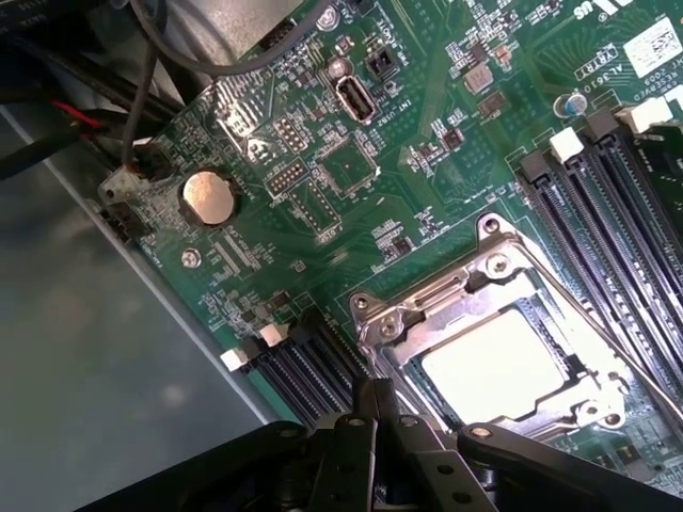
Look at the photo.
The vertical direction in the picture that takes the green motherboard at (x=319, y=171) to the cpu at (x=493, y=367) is down.
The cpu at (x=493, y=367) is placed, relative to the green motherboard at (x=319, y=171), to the right in this shot.
